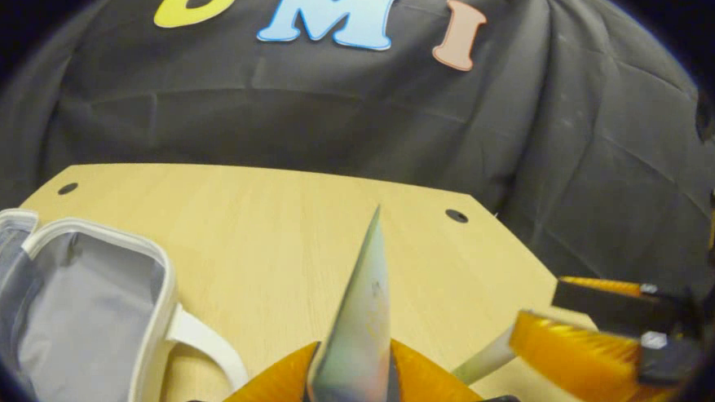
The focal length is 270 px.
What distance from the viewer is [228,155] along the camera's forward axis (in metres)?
0.792

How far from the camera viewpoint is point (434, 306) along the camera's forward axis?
1.094 ft

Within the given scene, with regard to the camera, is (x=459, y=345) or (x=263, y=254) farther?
(x=263, y=254)

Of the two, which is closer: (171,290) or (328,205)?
(171,290)

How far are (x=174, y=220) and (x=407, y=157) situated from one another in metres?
0.762

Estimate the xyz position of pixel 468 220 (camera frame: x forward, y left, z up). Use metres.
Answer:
(0.676, -0.308, -0.055)

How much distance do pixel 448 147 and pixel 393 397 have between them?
949mm

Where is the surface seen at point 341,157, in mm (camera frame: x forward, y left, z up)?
(872, 54, 167)

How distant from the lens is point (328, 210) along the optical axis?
53.5cm

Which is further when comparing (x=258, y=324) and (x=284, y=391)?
(x=258, y=324)

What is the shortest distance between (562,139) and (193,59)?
53.55 inches

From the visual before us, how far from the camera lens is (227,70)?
2.123 feet

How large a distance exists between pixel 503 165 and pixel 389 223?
69.8cm

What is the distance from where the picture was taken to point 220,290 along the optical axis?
0.271 metres

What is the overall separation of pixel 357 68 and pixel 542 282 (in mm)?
832

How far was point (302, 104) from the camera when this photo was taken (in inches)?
29.67

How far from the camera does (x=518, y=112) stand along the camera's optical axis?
82.8 cm

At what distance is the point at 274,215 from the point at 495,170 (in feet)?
2.897

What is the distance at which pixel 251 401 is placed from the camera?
61mm

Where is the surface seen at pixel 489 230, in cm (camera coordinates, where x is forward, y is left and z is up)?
(65.5, -36.7, -8.3)

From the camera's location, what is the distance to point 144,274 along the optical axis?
0.204m

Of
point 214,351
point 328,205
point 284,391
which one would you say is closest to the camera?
point 284,391

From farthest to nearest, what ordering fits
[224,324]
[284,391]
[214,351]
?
[224,324] > [214,351] > [284,391]
